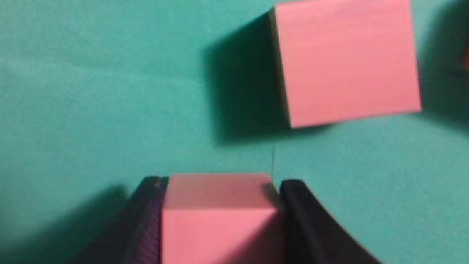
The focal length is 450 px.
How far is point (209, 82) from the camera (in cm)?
13.9
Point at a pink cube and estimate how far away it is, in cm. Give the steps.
Pixel: (220, 219)
Edge pixels: (162, 243), (282, 243)
Apparent size = 282 − 162 = 120 px
Real size ≈ 2.8 cm
Depth = focal length × real size / apparent size = 450 × 2.8 / 120 = 10.5 cm
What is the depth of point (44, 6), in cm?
13.9
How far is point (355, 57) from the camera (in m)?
0.107
